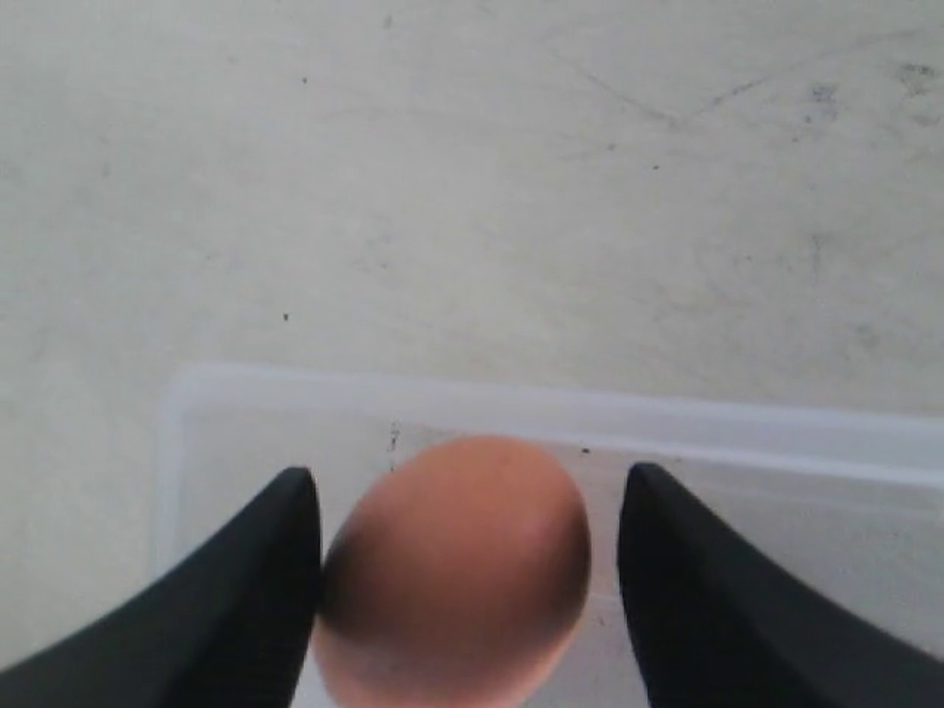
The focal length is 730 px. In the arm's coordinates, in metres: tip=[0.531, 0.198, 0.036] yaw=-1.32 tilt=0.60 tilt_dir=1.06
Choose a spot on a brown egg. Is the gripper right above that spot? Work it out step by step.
Brown egg: at (456, 570)
Going straight down, the gripper lands at: (466, 515)
Offset right in the image ≈ 0.005 m
Offset up in the image ≈ -0.004 m
Image right, in the arm's axes = (cos(yaw), sin(yaw)) = (cos(-1.32), sin(-1.32)) = (0.248, -0.969)
Image up, in the arm's axes = (-sin(yaw), cos(yaw)) = (0.969, 0.248)
Move = offset right × image right + offset up × image up = 0.005 × (0.248, -0.969) + (-0.004) × (0.969, 0.248) = (-0.003, -0.006) m
Target = tip + move = (0.531, 0.198) + (-0.003, -0.006) = (0.528, 0.192) m
Distance to move = √((-0.003)² + (-0.006)²) = 0.007 m
Lined up (within 0.02 m)? 0.007 < 0.02, so yes
